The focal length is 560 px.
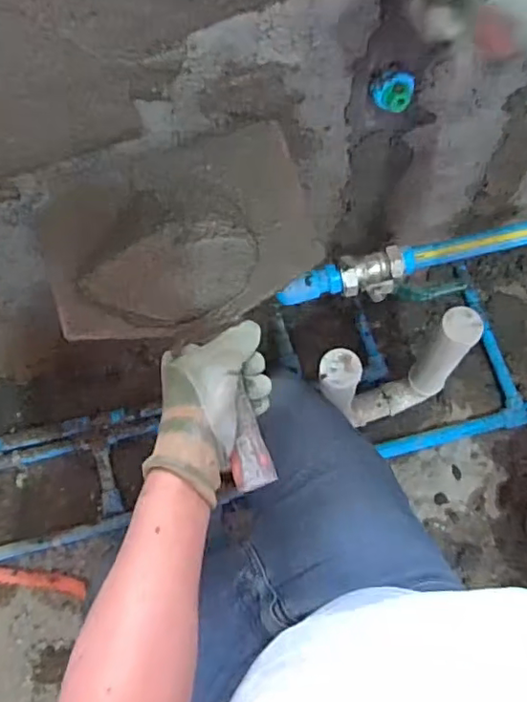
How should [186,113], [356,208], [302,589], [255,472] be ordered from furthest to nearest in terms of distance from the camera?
1. [356,208]
2. [302,589]
3. [186,113]
4. [255,472]

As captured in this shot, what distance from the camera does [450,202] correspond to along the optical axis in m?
0.822

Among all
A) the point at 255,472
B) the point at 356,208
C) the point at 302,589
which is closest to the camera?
the point at 255,472

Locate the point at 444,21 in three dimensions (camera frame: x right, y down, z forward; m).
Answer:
(0.124, -0.225, 0.369)

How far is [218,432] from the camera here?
458 millimetres

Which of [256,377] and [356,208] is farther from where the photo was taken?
[356,208]

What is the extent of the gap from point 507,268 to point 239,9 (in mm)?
753

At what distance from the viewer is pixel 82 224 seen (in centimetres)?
50.3

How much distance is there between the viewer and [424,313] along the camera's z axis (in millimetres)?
1012

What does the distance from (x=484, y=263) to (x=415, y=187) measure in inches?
13.41

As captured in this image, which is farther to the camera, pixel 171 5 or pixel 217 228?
pixel 217 228

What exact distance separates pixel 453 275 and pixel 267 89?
61.8 cm

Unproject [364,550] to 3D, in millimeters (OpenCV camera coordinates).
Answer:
(119, 233, 648)

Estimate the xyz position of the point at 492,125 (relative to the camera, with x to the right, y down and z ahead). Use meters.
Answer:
(0.283, -0.279, 0.666)

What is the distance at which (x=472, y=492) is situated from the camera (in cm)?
91.6

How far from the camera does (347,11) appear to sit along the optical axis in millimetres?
465

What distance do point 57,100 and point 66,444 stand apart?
601mm

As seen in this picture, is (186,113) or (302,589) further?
(302,589)

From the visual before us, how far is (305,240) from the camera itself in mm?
524

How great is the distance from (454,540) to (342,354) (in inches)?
16.83

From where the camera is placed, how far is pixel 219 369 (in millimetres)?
460

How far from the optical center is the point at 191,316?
20.13 inches

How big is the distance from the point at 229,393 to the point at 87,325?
0.153 metres
